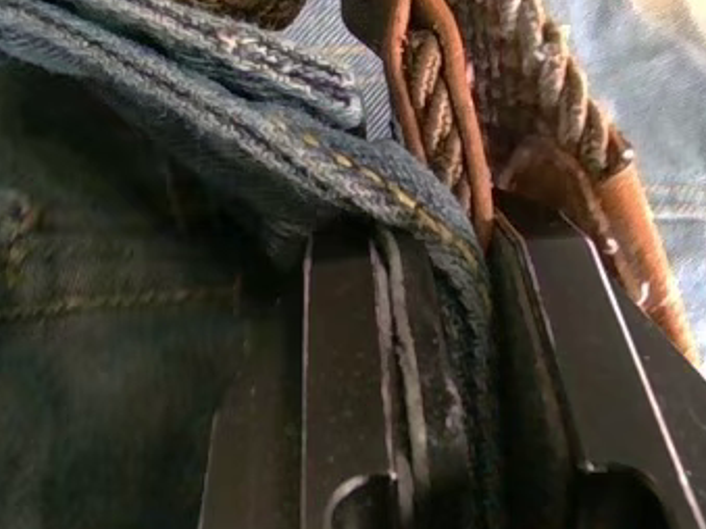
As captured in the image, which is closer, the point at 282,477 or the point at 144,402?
the point at 282,477

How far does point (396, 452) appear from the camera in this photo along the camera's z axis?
6.2 cm

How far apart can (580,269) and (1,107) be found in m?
0.080

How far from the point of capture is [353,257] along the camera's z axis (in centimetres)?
7.8

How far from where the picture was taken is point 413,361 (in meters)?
0.069

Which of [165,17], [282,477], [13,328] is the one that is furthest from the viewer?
[13,328]

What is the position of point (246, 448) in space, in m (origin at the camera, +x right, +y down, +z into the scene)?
(-0.008, 0.014, 0.064)

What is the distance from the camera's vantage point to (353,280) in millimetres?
75

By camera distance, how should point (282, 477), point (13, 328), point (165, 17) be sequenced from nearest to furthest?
point (282, 477), point (165, 17), point (13, 328)

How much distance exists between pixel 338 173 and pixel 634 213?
0.032 meters

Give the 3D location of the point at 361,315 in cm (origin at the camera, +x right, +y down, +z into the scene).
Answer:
(0.1, 0.4, 7.1)

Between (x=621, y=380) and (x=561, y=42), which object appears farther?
(x=561, y=42)

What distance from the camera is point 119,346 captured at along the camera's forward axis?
11.7cm

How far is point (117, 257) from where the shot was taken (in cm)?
12.0

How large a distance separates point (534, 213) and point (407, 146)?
0.61 inches

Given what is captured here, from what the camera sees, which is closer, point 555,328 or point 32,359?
point 555,328

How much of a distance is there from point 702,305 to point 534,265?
21.7cm

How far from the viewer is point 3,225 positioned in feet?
0.360

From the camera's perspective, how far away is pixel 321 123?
0.086 metres

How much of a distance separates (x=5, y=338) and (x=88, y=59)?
42 millimetres

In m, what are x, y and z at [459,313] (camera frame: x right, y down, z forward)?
(0.010, 0.005, 0.079)

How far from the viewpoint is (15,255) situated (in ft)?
0.361
